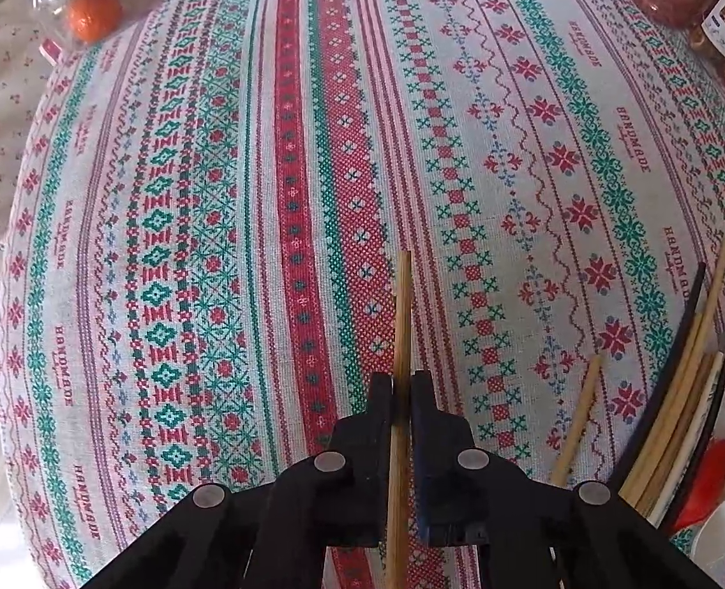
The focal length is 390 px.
Prompt: How much farther from the camera is the spot at pixel (630, 20) than the spot at pixel (713, 236)?
Response: Approximately 0.03 m.

Prompt: Estimate the distance between the camera and the spot at pixel (252, 477).
Response: Approximately 0.14 m.

Prompt: Let me know whether the spot at pixel (600, 399) is farther from the camera than 0.1 m. (Y/N)
Response: Y.

Prompt: What is the Euclidean distance between the spot at pixel (505, 209) and the spot at pixel (284, 258)?
Response: Approximately 0.10 m.

Prompt: The spot at pixel (284, 258) — depth?
Response: Approximately 0.16 m.

Prompt: What's the distance from my viewpoint to the spot at pixel (505, 209)?
Response: Approximately 0.16 m.

Prompt: So how far away from us is the spot at pixel (380, 306) in this picture?
Response: Approximately 0.15 m.

Prompt: Now find how far the spot at pixel (380, 306) is from the spot at pixel (600, 399).
Response: Approximately 0.10 m.

